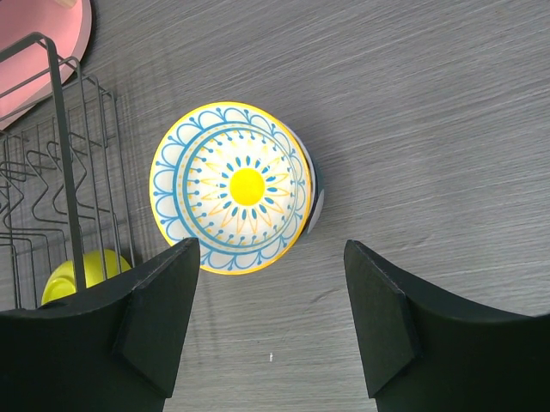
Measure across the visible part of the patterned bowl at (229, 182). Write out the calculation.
Real size ≈ 12.2 cm
Opposite edges: (163, 138), (298, 236)
Apparent size = √((298 − 163)² + (236 − 138)²) = 167 px
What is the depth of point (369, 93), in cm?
32.5
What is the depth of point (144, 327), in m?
0.089
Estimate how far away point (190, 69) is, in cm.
40.1
